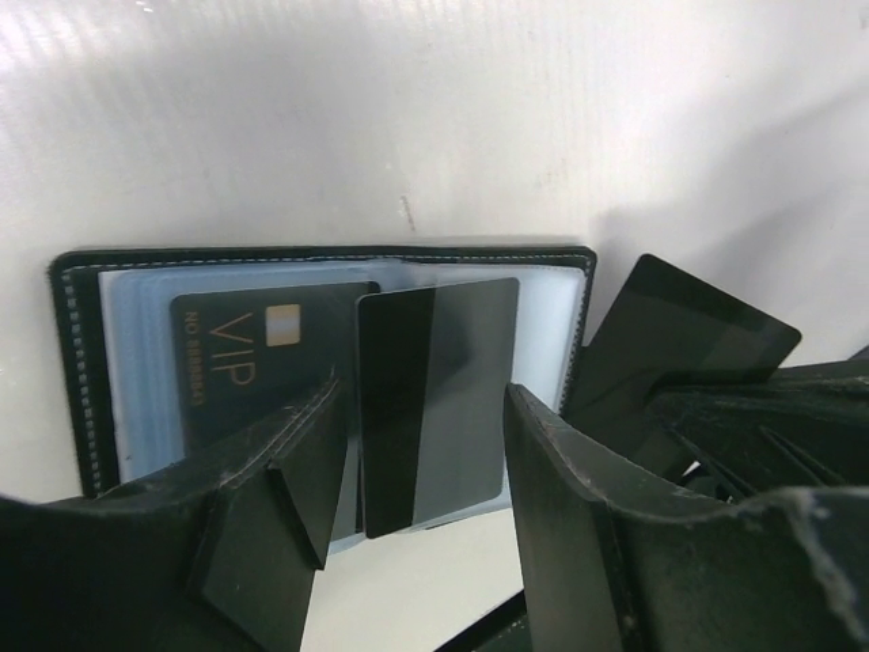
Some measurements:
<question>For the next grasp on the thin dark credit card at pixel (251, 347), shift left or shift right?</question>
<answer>Left.</answer>
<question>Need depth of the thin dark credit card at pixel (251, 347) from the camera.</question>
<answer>5.4 in.</answer>
